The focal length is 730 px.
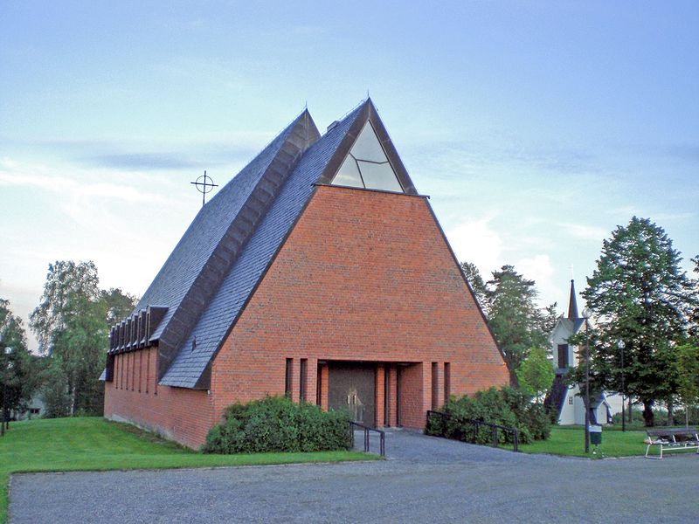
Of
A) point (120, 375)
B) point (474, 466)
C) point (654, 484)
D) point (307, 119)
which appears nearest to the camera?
point (654, 484)

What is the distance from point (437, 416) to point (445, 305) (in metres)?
3.67

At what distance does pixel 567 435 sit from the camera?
2903 centimetres

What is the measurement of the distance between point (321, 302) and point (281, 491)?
34.4ft

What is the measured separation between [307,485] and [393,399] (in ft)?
39.3

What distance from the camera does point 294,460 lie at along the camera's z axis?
641 inches

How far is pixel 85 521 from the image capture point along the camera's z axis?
9711 mm

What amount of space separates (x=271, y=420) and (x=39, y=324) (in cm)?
5346

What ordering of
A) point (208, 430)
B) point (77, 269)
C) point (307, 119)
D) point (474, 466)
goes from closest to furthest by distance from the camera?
1. point (474, 466)
2. point (208, 430)
3. point (307, 119)
4. point (77, 269)

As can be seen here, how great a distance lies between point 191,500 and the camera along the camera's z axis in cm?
1127

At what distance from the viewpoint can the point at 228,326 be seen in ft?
69.5

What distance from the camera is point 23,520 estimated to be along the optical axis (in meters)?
9.75

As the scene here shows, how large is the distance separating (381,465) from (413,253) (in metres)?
9.39

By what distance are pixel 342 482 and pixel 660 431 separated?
10921 millimetres

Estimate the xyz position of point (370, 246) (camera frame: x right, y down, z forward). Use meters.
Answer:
(0.69, -0.49, 23.59)

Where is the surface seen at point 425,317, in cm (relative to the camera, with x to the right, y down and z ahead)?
(251, 182, 2402)

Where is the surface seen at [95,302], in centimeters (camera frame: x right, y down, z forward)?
(-2304, 369, 6638)

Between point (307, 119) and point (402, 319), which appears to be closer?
point (402, 319)

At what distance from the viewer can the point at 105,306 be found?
67625mm

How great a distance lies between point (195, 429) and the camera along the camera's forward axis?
21.4m

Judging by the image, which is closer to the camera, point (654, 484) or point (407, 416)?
point (654, 484)

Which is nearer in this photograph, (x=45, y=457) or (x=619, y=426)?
(x=45, y=457)

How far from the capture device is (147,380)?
96.5 feet
